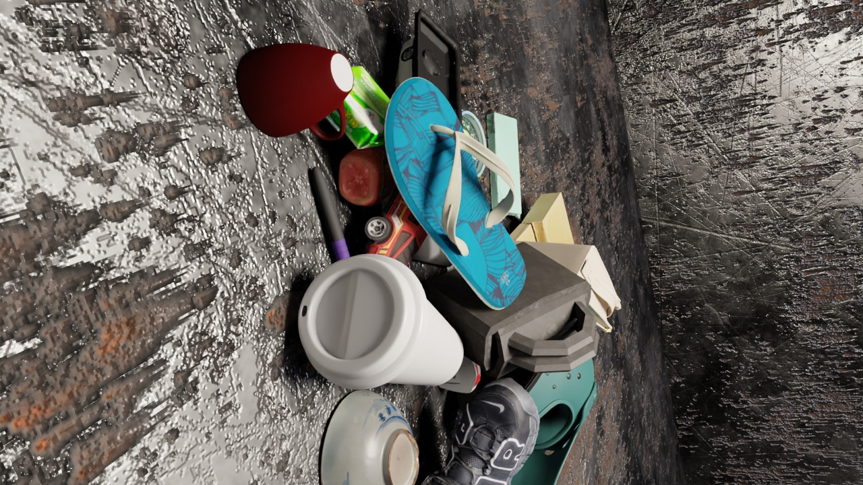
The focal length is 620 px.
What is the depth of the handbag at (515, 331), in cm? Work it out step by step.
Edge pixels: (461, 340), (590, 288)
True size parallel to the image plane ≈ 18.3 cm
Size in the image = √((590 − 461)² + (340 − 288)²) = 139 px
Depth = focal length × true size ÷ size in the image = 620 × 18.3 ÷ 139 = 81.6 cm
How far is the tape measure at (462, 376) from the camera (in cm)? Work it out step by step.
Edge pixels: (471, 360), (445, 389)
True size parallel to the image plane ≈ 5.4 cm
Size in the image = √((471 − 445)² + (389 − 360)²) = 39 px
Depth = focal length × true size ÷ size in the image = 620 × 5.4 ÷ 39 = 85.8 cm
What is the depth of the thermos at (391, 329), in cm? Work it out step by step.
Edge pixels: (298, 331), (456, 331)
True size parallel to the image plane ≈ 17.1 cm
Size in the image = 456 − 298 = 158 px
Depth = focal length × true size ÷ size in the image = 620 × 17.1 ÷ 158 = 67.1 cm
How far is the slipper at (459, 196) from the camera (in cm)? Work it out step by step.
Edge pixels: (390, 102), (526, 274)
True size parallel to the image plane ≈ 24.5 cm
Size in the image = √((526 − 390)² + (274 − 102)²) = 219 px
Depth = focal length × true size ÷ size in the image = 620 × 24.5 ÷ 219 = 69.4 cm
